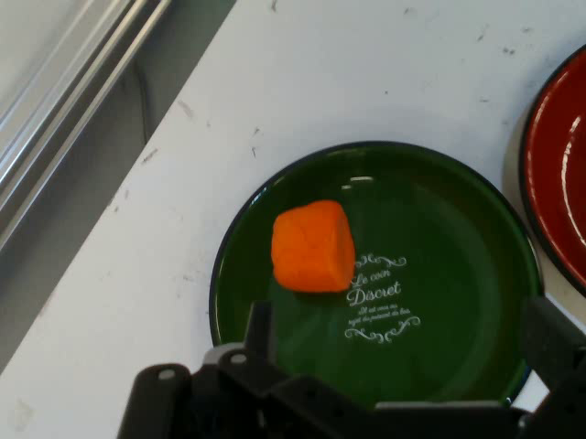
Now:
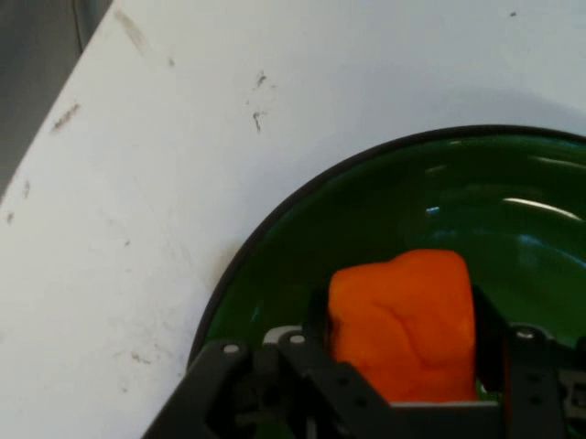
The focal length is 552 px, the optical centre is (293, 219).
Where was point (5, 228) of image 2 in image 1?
[113, 215]
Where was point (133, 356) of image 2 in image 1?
[183, 278]
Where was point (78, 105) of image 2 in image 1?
[156, 149]
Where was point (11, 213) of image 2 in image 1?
[117, 207]
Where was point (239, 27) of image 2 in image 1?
[245, 105]
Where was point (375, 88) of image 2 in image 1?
[317, 132]
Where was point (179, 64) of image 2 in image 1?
[212, 125]
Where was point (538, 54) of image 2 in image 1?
[401, 111]
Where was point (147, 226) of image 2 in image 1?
[193, 209]
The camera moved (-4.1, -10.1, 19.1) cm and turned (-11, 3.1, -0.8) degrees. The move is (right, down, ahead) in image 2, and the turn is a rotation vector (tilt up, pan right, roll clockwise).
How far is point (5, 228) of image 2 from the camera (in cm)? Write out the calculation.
Match in image 1: (113, 215)
Lens distortion: small
With the camera's turn undone = (113, 215) rotated by (11, -3.1, 0.8) degrees = (76, 104)
Disparity in y = 104 - 228 = -124 px
Pixels from centre = 104 - 219 = -115 px
Depth = (focal length * move down - pixels from centre * move ahead) / disparity = (552 * (-10.1) - (-115) * 19.1) / (-124) = (-5575.2 - (-2196.5)) / (-124) = -3378.7 / (-124) = 27.2 cm
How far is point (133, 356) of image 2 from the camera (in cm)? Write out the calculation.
Match in image 1: (183, 278)
Lens distortion: small
With the camera's turn undone = (183, 278) rotated by (11, -3.1, 0.8) degrees = (152, 170)
Disparity in y = 170 - 356 = -186 px
Pixels from centre = 170 - 219 = -49 px
Depth = (focal length * move down - pixels from centre * move ahead) / disparity = (552 * (-10.1) - (-49) * 19.1) / (-186) = (-5575.2 - (-935.9)) / (-186) = -4639.3 / (-186) = 24.9 cm
